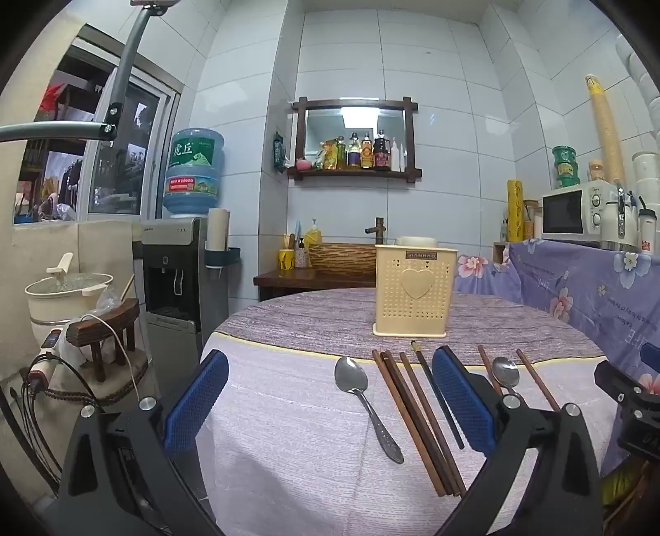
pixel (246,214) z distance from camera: 109 centimetres
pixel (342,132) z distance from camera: 137 centimetres
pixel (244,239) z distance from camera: 111 centimetres
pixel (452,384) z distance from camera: 9 centimetres
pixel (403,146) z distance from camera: 133 centimetres
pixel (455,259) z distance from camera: 38 centimetres
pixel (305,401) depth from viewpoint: 24 centimetres
